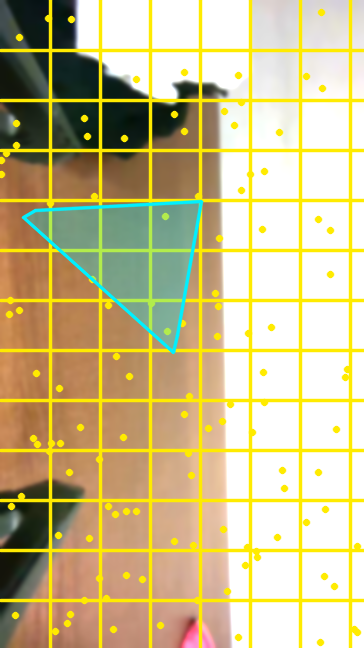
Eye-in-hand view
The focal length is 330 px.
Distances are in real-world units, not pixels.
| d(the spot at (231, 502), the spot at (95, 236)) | 57.0 centimetres |
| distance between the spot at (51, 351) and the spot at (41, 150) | 22.9 centimetres |
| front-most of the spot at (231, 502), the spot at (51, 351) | the spot at (51, 351) |
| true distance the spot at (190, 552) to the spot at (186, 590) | 5.1 centimetres |
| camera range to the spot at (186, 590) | 50.0 centimetres |
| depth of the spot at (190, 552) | 51.4 centimetres |
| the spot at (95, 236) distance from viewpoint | 34.0 centimetres |
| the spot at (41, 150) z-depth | 8.9 centimetres |
